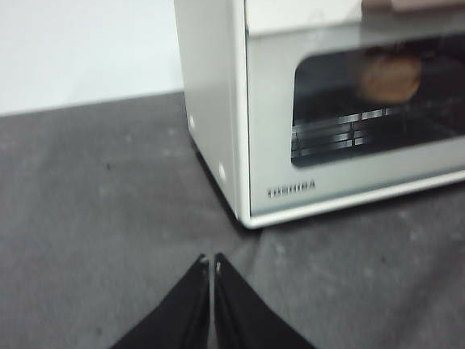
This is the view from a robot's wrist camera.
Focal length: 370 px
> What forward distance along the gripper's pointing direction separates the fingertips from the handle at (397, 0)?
11.0 cm
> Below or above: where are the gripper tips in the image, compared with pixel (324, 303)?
above
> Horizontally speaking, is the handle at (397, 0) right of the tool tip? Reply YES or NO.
YES
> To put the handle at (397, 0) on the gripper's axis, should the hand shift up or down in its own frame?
up
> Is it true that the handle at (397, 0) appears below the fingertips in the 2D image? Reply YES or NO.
NO
